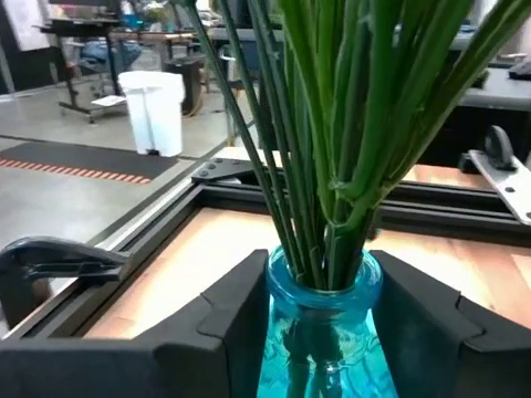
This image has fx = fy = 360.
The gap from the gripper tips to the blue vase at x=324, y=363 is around 0.029 metres.
